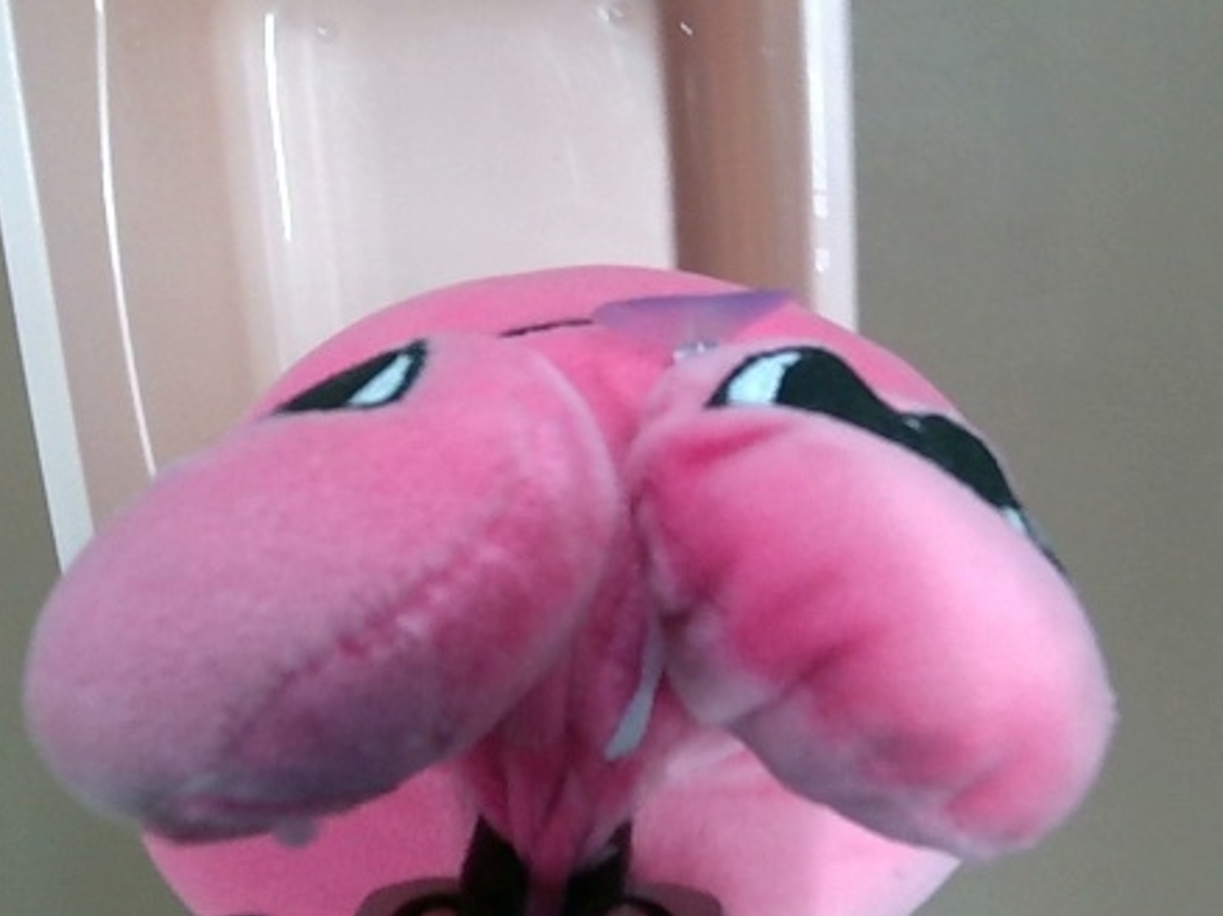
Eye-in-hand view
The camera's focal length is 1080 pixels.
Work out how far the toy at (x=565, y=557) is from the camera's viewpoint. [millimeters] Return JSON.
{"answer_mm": 119}

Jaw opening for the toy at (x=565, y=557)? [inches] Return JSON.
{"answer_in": 4.3}

